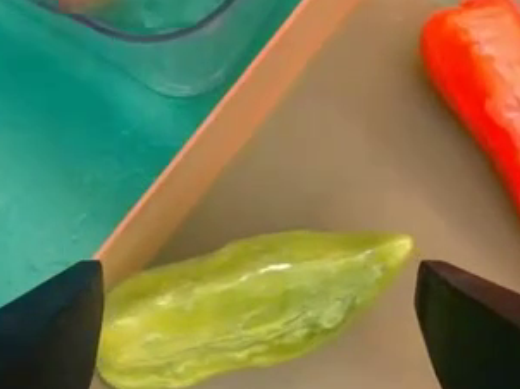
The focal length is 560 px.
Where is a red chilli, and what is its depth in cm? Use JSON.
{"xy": [519, 143], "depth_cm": 22.6}
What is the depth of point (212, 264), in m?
0.214
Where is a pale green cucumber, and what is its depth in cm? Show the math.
Pixel: (250, 305)
Opposite edges: (238, 242), (270, 365)
Span in the image = sqrt((270 - 238)^2 + (365 - 242)^2) = 127 px
Real span ≈ 4.9 cm
Distance = focal length * real span / span in the image = 560 * 4.9 / 127 = 21.6 cm
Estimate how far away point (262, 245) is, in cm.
21.7
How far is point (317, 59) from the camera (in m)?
0.260
